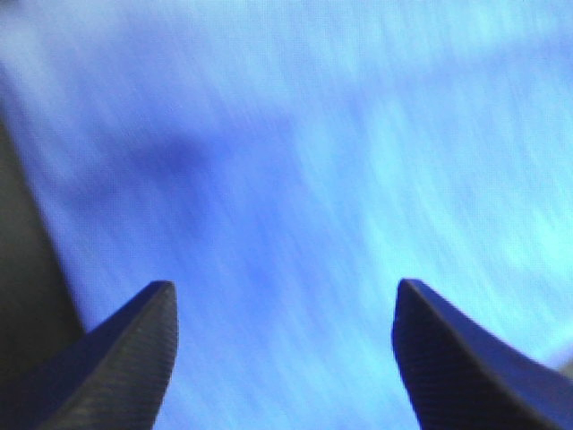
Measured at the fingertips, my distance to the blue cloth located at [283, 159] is 0.083 metres.
